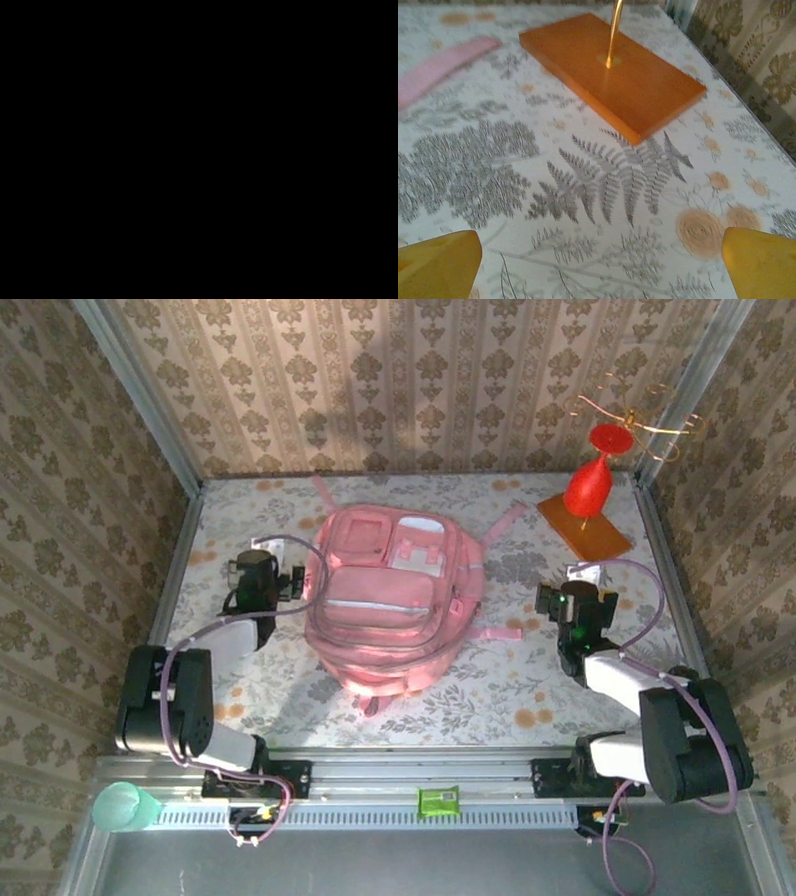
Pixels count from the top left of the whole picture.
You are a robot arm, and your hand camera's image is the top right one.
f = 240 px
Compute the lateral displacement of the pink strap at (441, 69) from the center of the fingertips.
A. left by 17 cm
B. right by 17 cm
A
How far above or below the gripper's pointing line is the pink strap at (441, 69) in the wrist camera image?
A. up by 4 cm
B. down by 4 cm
A
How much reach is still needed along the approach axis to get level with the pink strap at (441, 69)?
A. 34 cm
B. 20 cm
B
